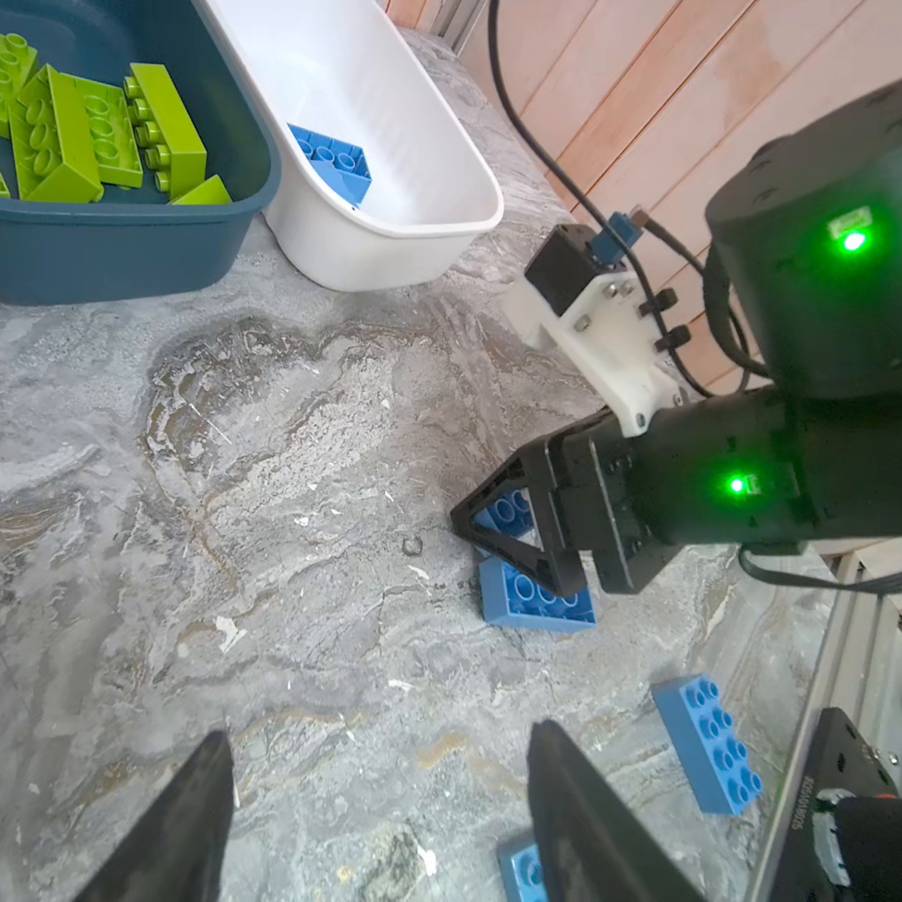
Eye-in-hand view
- farther one between the white tub and the blue lego seen at (709, 746): the white tub
- gripper opening for the blue lego seen at (709, 746): 3.6 cm
- viewer distance to the blue brick seen at (519, 603): 27.4 cm
